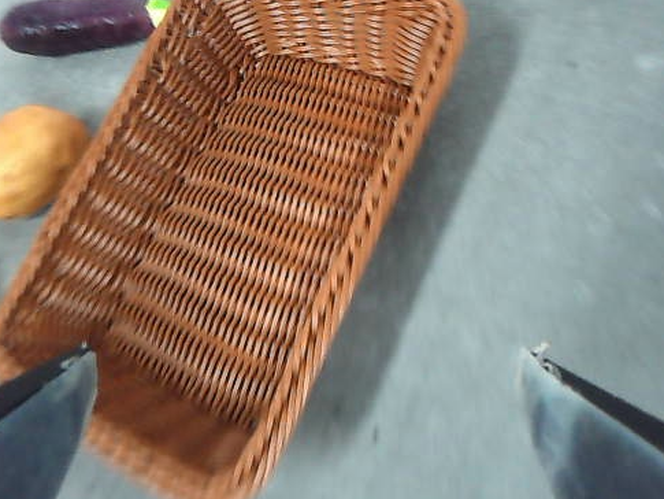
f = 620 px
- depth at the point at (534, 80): 0.358 m
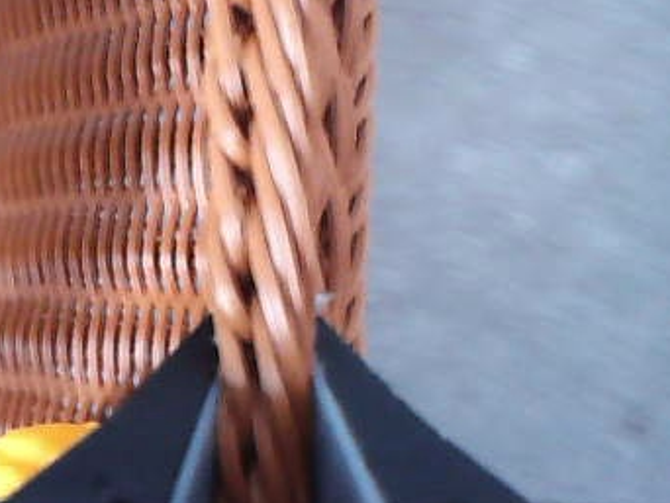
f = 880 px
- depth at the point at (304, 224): 0.113 m
